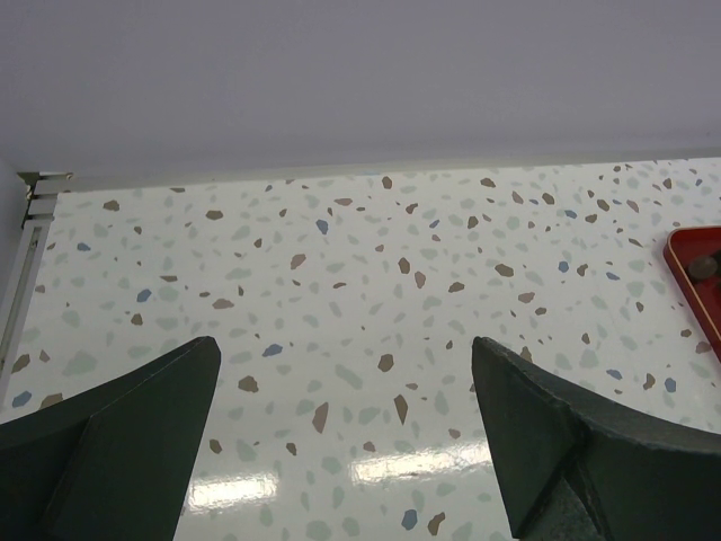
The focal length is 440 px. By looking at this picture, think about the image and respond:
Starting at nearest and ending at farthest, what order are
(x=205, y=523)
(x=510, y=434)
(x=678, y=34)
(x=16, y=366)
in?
(x=510, y=434)
(x=205, y=523)
(x=16, y=366)
(x=678, y=34)

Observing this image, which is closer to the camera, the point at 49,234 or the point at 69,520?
the point at 69,520

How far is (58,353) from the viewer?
0.40 meters

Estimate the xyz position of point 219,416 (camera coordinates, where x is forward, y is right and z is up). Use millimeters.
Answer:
(387, -132, -126)

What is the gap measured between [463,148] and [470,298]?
0.729 ft

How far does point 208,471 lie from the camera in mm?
365

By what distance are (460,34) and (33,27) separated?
0.40 m

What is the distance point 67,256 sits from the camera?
17.90 inches

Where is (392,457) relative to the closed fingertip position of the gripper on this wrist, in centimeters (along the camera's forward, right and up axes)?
(23.3, 3.0, -13.5)

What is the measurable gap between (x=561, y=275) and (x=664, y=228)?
0.548 ft

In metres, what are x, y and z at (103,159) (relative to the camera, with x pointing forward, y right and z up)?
(0.526, -0.320, 0.139)

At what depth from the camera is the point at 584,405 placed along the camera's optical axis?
3.39 inches

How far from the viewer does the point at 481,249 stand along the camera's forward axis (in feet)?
1.64

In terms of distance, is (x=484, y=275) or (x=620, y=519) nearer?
(x=620, y=519)

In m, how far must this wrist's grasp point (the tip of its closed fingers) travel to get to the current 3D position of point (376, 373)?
0.28

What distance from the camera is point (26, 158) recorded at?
51.0 centimetres

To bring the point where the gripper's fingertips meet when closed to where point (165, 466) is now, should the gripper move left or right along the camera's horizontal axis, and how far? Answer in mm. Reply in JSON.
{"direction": "left", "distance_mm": 42}

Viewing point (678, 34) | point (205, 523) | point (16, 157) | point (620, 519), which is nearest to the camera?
point (620, 519)

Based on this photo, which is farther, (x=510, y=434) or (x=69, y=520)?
(x=510, y=434)

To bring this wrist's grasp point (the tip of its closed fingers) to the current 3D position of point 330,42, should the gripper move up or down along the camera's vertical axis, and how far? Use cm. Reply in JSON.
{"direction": "up", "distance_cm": 25.4}

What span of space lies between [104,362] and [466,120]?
1.573 feet

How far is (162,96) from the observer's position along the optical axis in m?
0.46

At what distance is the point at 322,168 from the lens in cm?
54.5

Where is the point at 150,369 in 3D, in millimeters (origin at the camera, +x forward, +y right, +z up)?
(110, -55, -24)

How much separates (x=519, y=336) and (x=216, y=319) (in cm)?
30.6

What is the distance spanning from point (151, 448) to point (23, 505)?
0.124 ft

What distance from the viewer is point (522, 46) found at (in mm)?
464
